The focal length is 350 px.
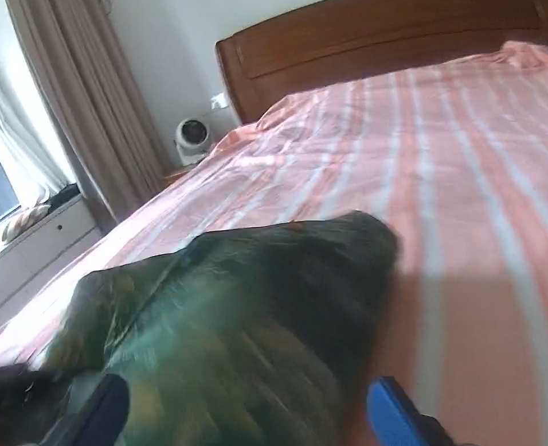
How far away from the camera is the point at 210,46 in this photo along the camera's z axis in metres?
1.85

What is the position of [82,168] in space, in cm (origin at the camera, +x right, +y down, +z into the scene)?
(-108.4, -34.9, 182.8)

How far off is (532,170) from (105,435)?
0.71 m

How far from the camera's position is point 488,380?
216 millimetres

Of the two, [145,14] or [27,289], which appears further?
[145,14]

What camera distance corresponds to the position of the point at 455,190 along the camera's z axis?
53.3 centimetres

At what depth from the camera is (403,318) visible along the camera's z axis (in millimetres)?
316

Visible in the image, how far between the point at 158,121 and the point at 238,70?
760 mm

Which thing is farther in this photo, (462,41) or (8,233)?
(8,233)

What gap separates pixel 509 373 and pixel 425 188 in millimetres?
406

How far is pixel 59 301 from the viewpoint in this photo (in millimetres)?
631

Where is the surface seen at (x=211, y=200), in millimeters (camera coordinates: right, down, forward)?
(-147, -55, 844)

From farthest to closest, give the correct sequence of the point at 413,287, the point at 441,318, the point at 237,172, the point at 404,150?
the point at 237,172 → the point at 404,150 → the point at 413,287 → the point at 441,318

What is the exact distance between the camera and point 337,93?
4.556 feet

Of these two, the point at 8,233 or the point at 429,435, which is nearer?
the point at 429,435

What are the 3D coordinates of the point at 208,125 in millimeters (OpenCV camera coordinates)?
(-383, -592, 2073)

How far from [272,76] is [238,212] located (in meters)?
1.19

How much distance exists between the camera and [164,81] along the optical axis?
207.1 cm

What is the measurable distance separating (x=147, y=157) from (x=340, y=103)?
135.4cm

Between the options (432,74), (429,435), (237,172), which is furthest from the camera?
(432,74)

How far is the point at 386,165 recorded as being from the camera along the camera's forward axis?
2.400 ft

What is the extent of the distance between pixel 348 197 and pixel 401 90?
0.81 meters

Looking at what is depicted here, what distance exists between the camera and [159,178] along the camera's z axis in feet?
7.26
